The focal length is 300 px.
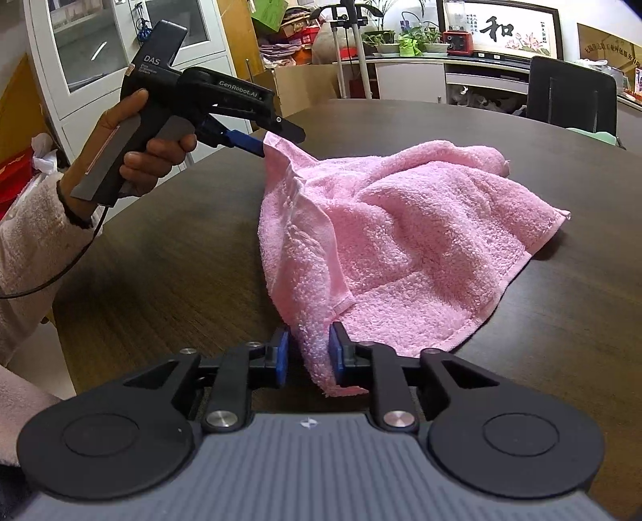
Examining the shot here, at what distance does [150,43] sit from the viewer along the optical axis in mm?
176

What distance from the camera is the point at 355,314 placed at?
0.160m

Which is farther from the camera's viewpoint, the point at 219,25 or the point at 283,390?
the point at 219,25

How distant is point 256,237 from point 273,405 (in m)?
0.171

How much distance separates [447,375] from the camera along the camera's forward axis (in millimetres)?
72

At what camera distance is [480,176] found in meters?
0.191

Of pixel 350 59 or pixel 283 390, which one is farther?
pixel 350 59

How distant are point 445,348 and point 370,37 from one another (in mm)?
1885

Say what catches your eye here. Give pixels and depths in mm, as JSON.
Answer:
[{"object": "pink terry-cloth towel", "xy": [401, 240], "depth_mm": 180}, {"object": "dark wooden table", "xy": [180, 261], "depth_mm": 279}]

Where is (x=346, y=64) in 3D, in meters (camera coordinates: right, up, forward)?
(0.206, 1.198, 1.522)

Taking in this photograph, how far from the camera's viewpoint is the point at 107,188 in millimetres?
214

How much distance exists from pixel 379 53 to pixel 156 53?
67.34 inches

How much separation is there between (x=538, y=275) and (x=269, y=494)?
22.8 centimetres

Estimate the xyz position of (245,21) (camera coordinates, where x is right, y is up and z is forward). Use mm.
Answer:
(-431, 1556, 1429)

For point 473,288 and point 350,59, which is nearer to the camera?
point 473,288

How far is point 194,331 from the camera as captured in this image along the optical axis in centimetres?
20.4

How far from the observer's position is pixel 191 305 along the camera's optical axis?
0.226 m

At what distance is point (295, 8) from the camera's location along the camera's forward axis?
1.648 metres
